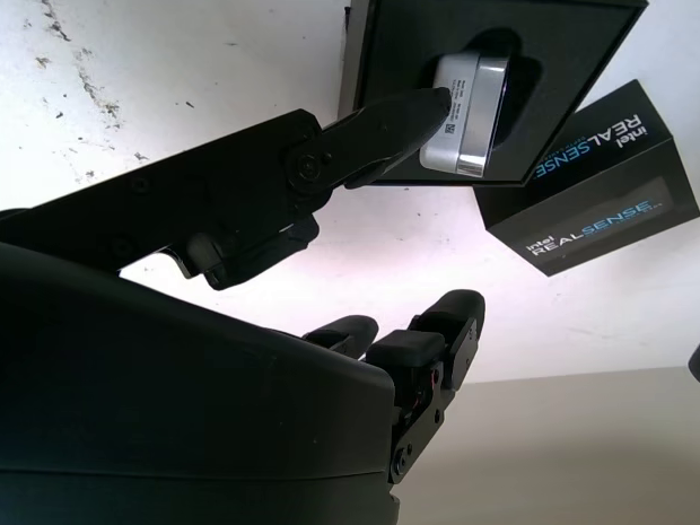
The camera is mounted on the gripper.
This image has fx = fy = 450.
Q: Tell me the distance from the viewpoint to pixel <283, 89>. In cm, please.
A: 19.5 cm from the camera.
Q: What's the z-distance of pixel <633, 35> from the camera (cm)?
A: 18.5 cm.
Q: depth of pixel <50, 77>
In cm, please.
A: That's 18.1 cm.
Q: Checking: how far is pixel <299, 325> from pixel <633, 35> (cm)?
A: roughly 34.5 cm
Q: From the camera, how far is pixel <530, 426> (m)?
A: Somewhere near 0.956 m.
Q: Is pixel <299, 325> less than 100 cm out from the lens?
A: yes
